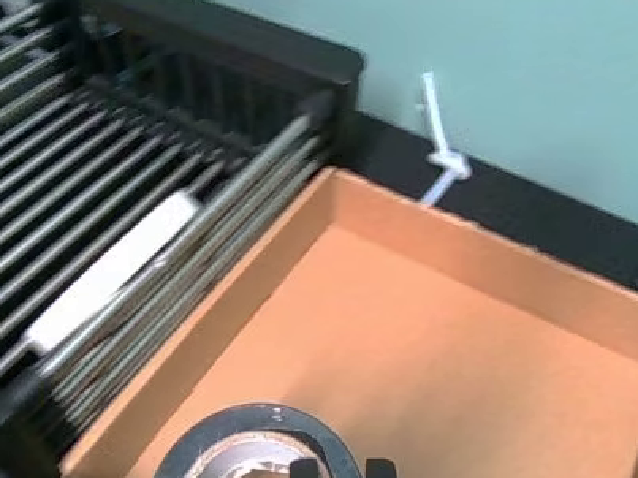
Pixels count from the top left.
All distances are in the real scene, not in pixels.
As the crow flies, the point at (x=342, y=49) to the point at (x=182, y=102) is five inches.
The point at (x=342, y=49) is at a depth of thirteen inches.
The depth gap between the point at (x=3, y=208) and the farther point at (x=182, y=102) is two inches.
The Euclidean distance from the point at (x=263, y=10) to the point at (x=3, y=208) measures nine inches.
